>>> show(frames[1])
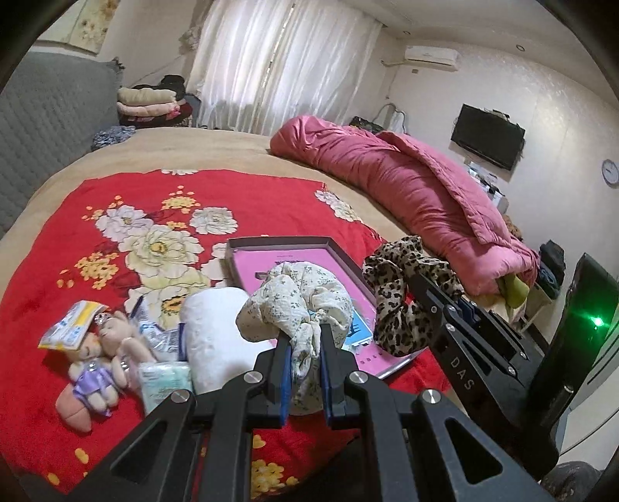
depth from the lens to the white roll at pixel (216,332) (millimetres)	204
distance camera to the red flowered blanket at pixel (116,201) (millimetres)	434
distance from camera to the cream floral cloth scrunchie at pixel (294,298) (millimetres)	124
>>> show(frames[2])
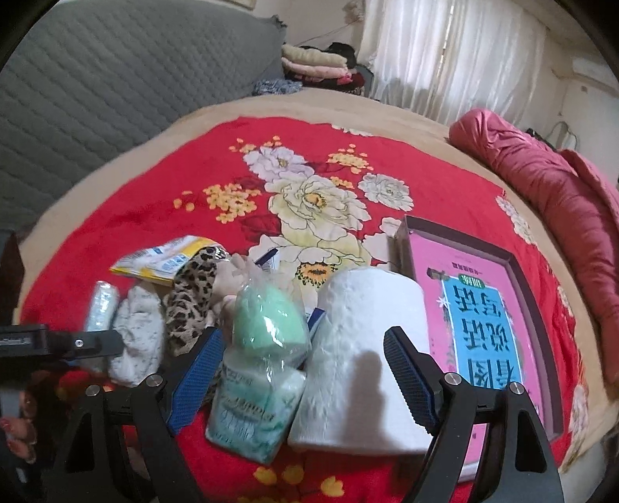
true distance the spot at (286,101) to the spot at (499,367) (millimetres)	1187
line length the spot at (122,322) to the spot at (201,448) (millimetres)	117
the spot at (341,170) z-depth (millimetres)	457
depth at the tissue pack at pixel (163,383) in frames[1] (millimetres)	162
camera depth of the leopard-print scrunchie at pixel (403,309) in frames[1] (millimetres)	178
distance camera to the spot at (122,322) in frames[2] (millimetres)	147
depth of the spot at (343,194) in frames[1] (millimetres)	916
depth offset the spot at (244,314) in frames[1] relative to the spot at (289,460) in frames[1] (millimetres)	-65
